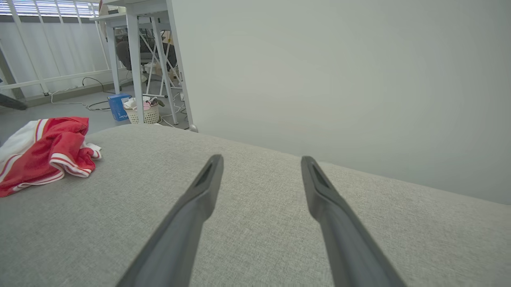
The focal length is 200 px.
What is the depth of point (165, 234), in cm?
6.4
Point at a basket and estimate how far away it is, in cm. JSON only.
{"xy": [151, 114], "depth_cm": 147.1}
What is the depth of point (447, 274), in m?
0.165
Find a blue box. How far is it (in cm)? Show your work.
Pixel: (116, 99)
Edge pixels: (118, 94), (124, 119)
Span in the image = √((124 - 118)² + (119 - 94)²) = 26 px
Real span ≈ 21.4 cm
Distance = focal length × real span / span in the image = 200 × 21.4 / 26 = 164.6 cm
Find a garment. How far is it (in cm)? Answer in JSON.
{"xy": [45, 150], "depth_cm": 30.6}
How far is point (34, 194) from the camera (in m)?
0.276
